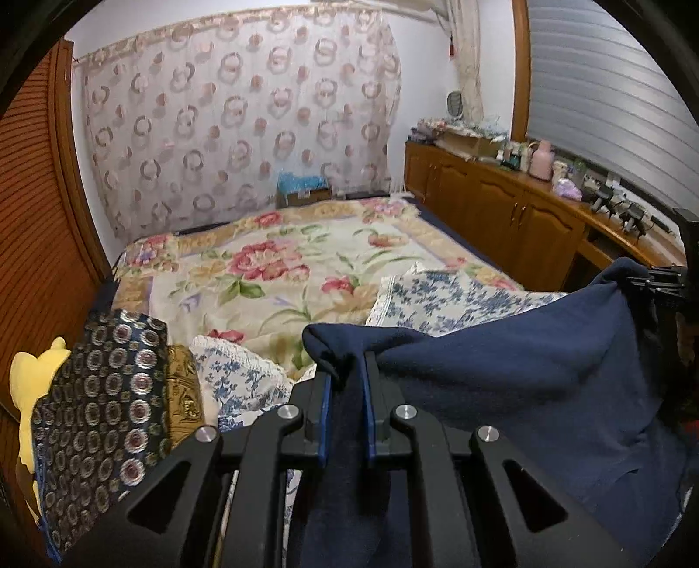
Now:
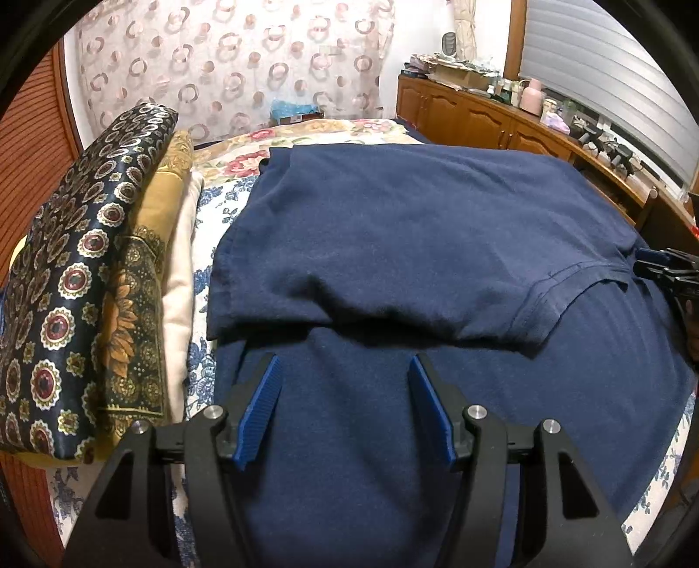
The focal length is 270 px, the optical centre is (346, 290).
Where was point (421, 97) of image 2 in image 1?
[430, 166]
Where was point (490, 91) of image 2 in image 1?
[500, 157]
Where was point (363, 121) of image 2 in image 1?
[374, 202]
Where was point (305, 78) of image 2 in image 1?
[312, 148]
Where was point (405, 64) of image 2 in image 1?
[412, 130]
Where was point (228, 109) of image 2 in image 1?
[234, 180]
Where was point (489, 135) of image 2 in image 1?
[501, 206]
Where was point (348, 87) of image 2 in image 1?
[356, 157]
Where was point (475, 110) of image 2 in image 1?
[486, 181]
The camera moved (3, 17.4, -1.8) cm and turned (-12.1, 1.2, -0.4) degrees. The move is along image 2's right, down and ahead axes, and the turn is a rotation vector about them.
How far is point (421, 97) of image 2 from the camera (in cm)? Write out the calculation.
Same point in image 1: (430, 166)
Lens distortion: too large to triangulate
Depth ~ 155.1 cm
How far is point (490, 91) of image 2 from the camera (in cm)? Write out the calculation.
Same point in image 1: (500, 157)
Lens distortion: too large to triangulate
Depth ~ 118.1 cm
